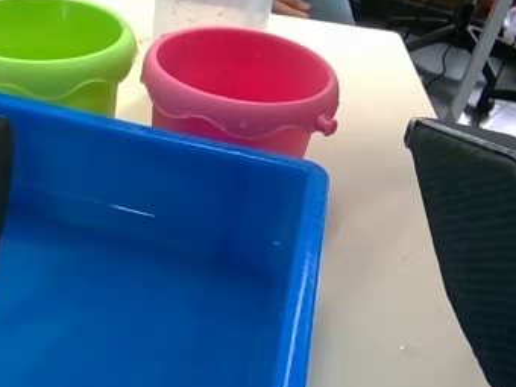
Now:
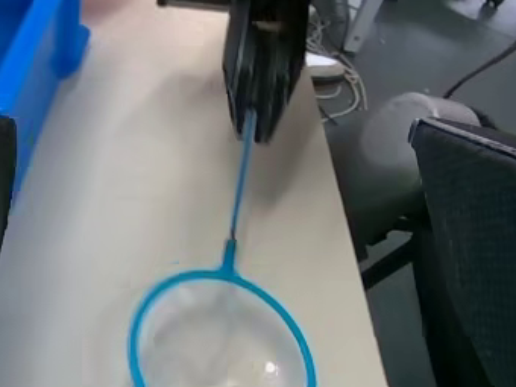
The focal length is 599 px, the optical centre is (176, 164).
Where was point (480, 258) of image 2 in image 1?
on the gripper
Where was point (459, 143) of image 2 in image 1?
on the gripper
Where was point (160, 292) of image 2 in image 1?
out of view
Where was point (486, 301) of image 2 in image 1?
on the gripper
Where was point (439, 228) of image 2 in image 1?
on the gripper
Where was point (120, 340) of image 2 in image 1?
out of view
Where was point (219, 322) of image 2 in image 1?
out of view
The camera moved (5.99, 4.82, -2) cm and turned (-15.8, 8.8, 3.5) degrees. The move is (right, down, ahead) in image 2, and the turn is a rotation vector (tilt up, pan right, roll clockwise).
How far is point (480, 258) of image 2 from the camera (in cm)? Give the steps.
In image 1: it moves with the camera, so can't triangulate
Estimated depth ≈ 7.9 cm
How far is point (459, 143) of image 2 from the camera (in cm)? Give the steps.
In image 1: it moves with the camera, so can't triangulate
Estimated depth ≈ 8.5 cm
